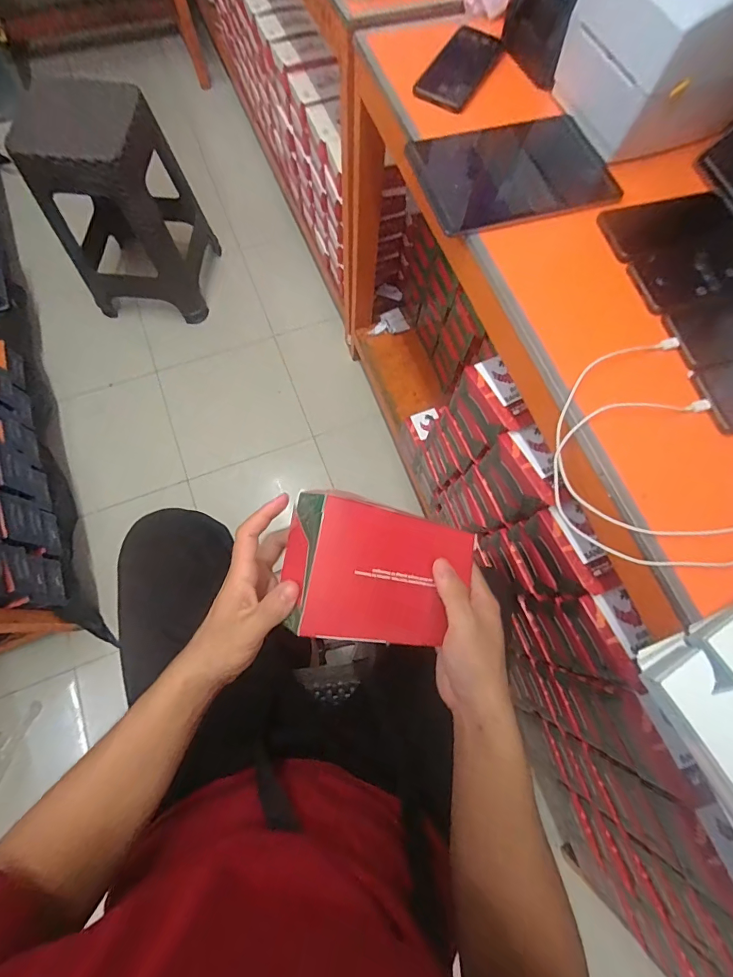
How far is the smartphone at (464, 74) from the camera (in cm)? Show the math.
Edges: (485, 32), (432, 104)
Physical size across the view ≈ 13.0 cm
Size in pixels = sqrt((485 - 432)^2 + (104 - 32)^2) = 89 px
Focal length ≈ 410 px
Depth = focal length * physical size / size in pixels = 410 * 13.0 / 89 = 59.9 cm
